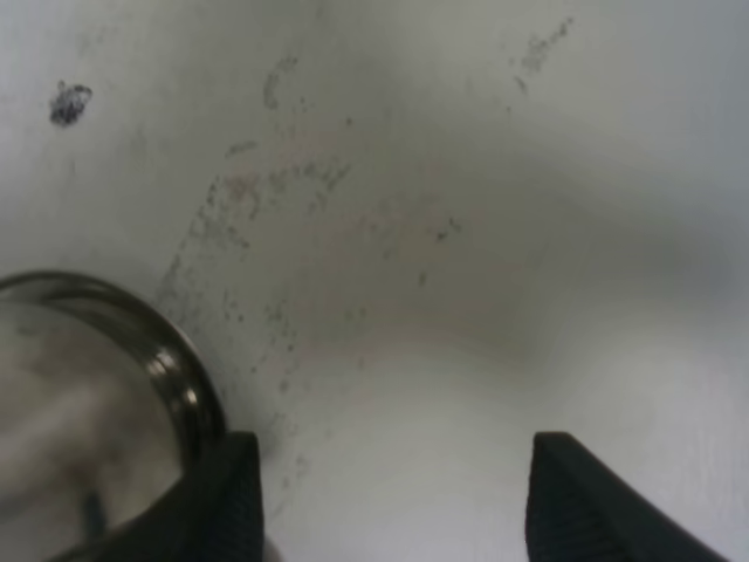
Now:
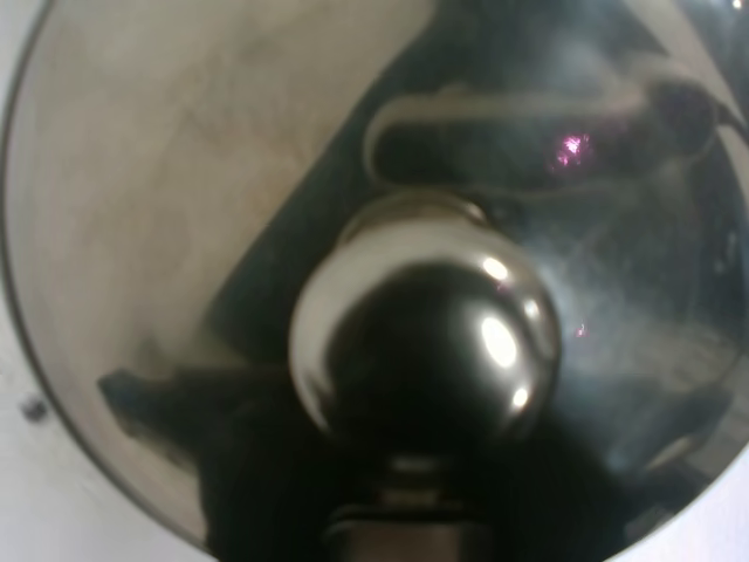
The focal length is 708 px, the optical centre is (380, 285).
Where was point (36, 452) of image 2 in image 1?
out of view
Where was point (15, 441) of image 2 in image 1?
out of view
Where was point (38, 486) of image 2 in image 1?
out of view
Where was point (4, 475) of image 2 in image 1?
out of view
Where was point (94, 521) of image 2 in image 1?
out of view
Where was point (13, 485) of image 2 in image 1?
out of view
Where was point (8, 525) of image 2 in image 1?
out of view
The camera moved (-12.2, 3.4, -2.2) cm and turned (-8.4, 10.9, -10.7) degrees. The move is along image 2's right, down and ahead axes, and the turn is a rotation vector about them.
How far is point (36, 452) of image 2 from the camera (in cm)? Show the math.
Same point in image 1: out of view, so can't triangulate
Depth ≈ 24.7 cm
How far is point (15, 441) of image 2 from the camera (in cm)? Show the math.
Same point in image 1: out of view, so can't triangulate
Depth ≈ 24.6 cm
